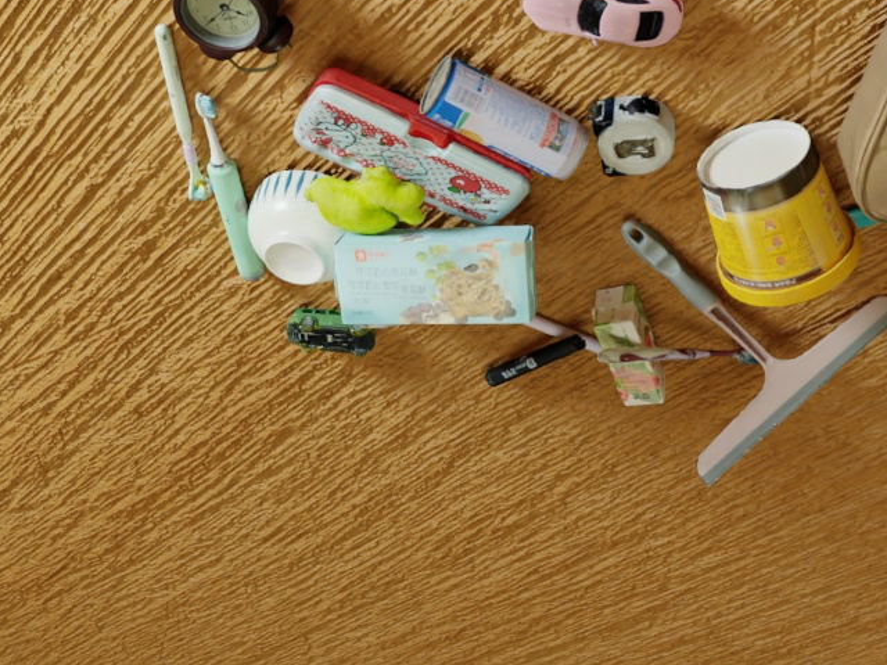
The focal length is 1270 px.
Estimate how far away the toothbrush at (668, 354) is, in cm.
120.6
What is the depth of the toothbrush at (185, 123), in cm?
111.8
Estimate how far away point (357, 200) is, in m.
1.075
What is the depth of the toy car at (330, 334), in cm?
129.2
